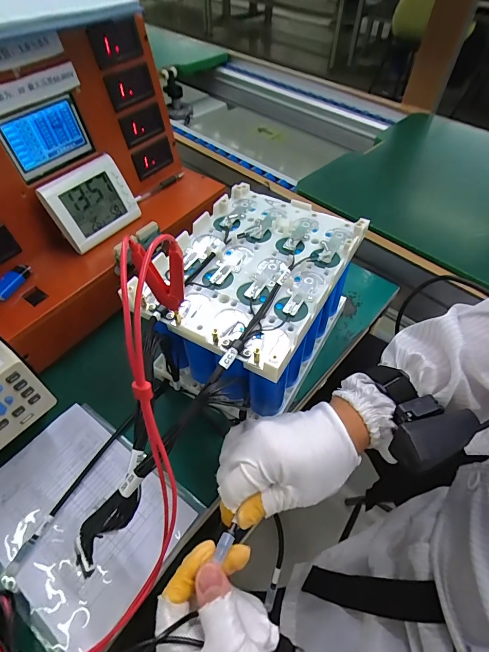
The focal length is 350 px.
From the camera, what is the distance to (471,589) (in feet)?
1.070

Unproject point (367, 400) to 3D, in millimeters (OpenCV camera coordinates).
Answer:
(107, 65, 307)

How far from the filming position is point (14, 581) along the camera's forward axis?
0.335m

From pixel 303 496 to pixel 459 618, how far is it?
0.186m

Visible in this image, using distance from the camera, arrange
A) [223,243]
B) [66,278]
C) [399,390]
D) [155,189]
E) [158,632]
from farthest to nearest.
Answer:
[155,189], [66,278], [223,243], [399,390], [158,632]

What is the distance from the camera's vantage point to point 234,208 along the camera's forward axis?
45.1 centimetres

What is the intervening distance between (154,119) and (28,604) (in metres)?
0.624

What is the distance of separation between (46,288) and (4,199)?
11.6cm

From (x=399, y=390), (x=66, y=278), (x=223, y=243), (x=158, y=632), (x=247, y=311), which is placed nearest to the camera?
(x=158, y=632)

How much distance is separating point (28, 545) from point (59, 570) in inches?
1.63

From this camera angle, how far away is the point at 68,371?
0.511 metres

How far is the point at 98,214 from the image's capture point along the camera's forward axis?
48.9 centimetres

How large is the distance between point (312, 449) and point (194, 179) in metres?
0.504

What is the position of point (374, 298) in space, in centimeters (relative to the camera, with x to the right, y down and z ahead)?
(20.7, -4.4, 56.4)

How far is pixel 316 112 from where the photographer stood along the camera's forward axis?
1058 mm

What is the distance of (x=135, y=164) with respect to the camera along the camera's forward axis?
21.89 inches

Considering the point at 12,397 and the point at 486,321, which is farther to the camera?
the point at 12,397

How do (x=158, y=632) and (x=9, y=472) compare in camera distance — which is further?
(x=9, y=472)

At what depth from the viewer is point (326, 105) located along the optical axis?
1040mm

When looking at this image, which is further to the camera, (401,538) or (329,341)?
(329,341)

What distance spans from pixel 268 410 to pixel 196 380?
0.096 metres

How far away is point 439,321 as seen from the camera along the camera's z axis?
31.9 cm

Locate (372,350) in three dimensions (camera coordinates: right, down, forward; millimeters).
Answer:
(224, 44, 622)
